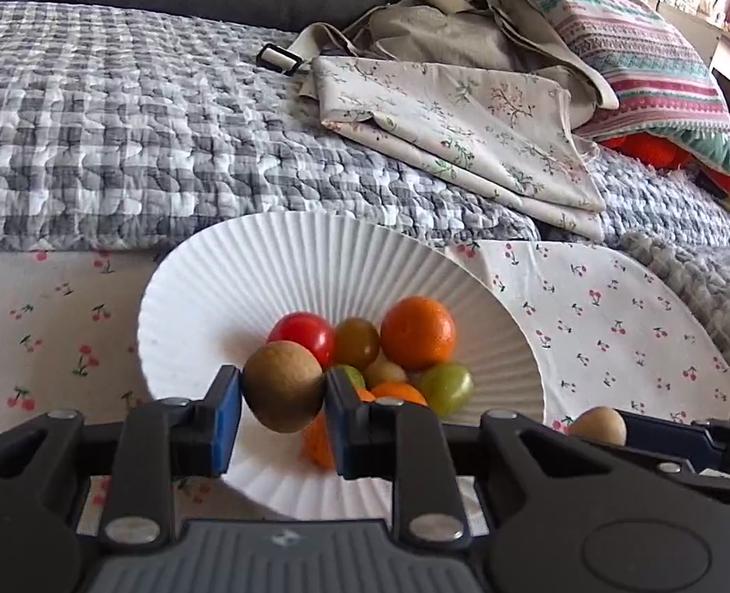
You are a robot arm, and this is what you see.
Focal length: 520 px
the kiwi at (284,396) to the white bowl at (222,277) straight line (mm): 159
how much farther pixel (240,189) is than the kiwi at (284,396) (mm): 204
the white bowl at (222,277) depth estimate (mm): 280
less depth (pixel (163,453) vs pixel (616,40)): pixel (163,453)
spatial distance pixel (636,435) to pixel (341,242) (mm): 216
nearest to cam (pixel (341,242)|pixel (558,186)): pixel (341,242)
